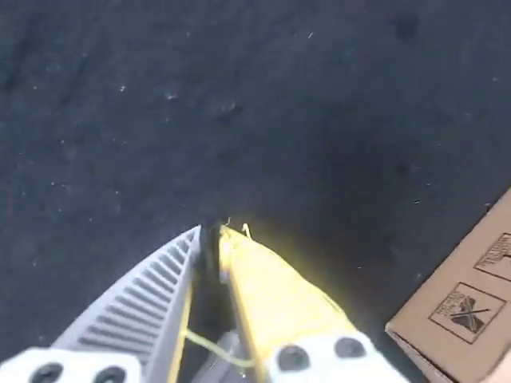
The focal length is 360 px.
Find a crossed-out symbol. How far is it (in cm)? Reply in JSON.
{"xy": [465, 318], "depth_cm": 14.5}
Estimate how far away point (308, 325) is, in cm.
8.4
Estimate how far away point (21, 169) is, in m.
0.130
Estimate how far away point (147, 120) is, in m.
0.138
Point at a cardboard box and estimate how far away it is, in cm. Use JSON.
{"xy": [453, 327], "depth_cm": 14.6}
